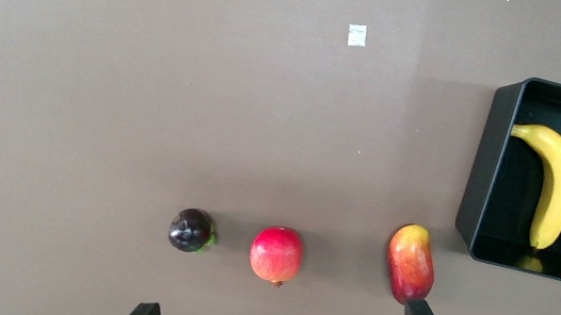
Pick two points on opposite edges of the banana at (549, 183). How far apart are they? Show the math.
Actual span ≈ 16.3 cm
Endpoints: (539, 125), (558, 235)
Span in the image = √((558 - 539)² + (235 - 125)²) = 112 px
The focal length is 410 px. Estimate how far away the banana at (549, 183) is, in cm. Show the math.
Depth = focal length · actual span / span in the image = 410 · 16.3 / 112 = 59.7 cm
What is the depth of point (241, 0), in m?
0.58
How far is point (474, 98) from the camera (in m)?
0.60
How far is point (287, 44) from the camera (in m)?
0.59
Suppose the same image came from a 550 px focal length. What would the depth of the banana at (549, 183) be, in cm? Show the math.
Depth = focal length · actual span / span in the image = 550 · 16.3 / 112 = 80.0 cm
